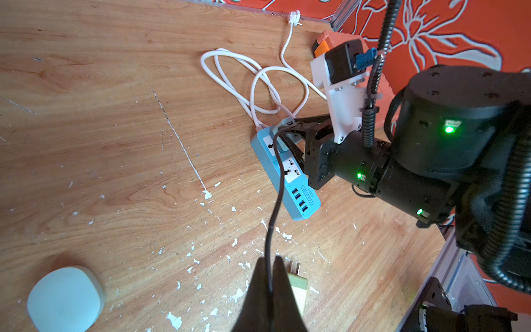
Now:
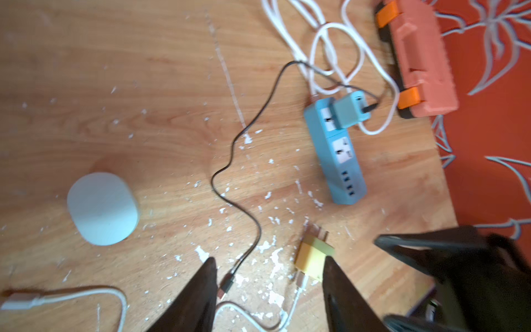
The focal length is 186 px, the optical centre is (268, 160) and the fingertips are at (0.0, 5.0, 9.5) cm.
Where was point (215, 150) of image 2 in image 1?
[176, 214]
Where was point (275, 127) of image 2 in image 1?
[233, 176]
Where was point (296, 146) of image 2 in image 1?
[257, 188]
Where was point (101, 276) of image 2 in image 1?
out of view
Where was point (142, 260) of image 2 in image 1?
out of view
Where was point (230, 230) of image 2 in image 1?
[200, 288]
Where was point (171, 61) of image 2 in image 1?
[125, 143]
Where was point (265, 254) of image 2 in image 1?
[240, 303]
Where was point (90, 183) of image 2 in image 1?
[50, 281]
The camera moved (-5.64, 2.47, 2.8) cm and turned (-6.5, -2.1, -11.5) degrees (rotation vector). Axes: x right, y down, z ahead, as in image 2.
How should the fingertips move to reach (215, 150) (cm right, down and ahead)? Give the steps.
Same point in image 1: (176, 214)
Lens distortion: small
Corrected for the turn = (176, 214) rotated by (6.5, 2.1, 11.5) degrees = (180, 173)
Shift in x = 180 - 215 = -35 px
Pixels from centre = 180 - 268 = -88 px
Depth = (focal length * move right - pixels from centre * move ahead) / shift = (186 * (-5.64) - (-88) * 2.8) / (-35) = (-1049.04 - (-246.4)) / (-35) = -802.64 / (-35) = 22.9 cm
Right of the camera = (x - centre x) * depth / focal length = (215 - 268) * 22.9 / 186 = -6.5 cm
Down from the camera = (y - centre y) * depth / focal length = (150 - 160) * 22.9 / 186 = -1.2 cm
From the fingertips = (right, down, depth) - fingertips = (-6.5, -1.2, 22.9) - (0.0, 5.0, 9.5) = (-6.5, -6.2, 13.4) cm
Would the fingertips close on that exact spot? no
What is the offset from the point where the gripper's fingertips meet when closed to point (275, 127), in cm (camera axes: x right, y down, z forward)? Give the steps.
Same point in image 1: (233, 176)
Lens distortion: small
Corrected for the turn = (233, 176) rotated by (6.5, 2.1, 11.5) degrees = (240, 148)
Shift in x = 240 - 275 = -35 px
Pixels from centre = 240 - 268 = -28 px
Depth = (focal length * move right - pixels from centre * move ahead) / shift = (186 * (-5.64) - (-28) * 2.8) / (-35) = (-1049.04 - (-78.4)) / (-35) = -970.64 / (-35) = 27.7 cm
Right of the camera ≈ 1.0 cm
Down from the camera ≈ -4.6 cm
From the fingertips = (right, down, depth) - fingertips = (1.0, -4.6, 27.7) - (0.0, 5.0, 9.5) = (1.0, -9.6, 18.2) cm
Would the fingertips close on that exact spot? no
